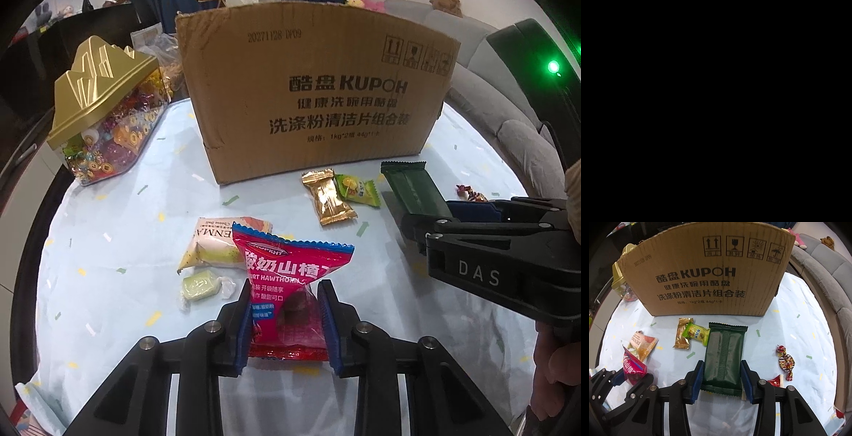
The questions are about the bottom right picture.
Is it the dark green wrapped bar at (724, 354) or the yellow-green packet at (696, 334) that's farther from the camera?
yellow-green packet
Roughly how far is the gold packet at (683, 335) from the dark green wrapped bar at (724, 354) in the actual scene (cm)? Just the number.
7.5
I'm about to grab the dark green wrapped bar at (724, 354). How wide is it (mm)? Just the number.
43
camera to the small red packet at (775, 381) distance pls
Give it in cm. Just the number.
11.7
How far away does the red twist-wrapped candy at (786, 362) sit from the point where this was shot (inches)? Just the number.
4.9
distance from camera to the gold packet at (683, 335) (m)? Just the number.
0.151
